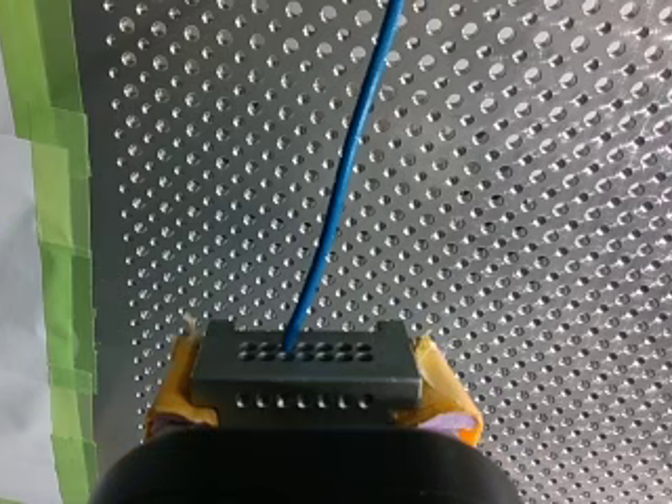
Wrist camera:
The straight-line distance between the perforated table seen at column 530, row 211 and the dark connector seen at column 307, row 368 is 13in.
In this photo, of the dark connector seen at column 307, row 368 and the surface at column 641, row 127, the more distant one is the surface at column 641, row 127.
The vector from the surface at column 490, row 118 to the surface at column 542, row 269 has a length of 5in.
A string stretched from the surface at column 28, row 36 to the surface at column 641, row 127 would measure 15in.
The camera is separated from the perforated table seen at column 530, row 211 by 16in.
The surface at column 51, row 152 has a depth from the camera of 17in.
Relative to the camera, the surface at column 492, row 349 sits at a depth of 19in.
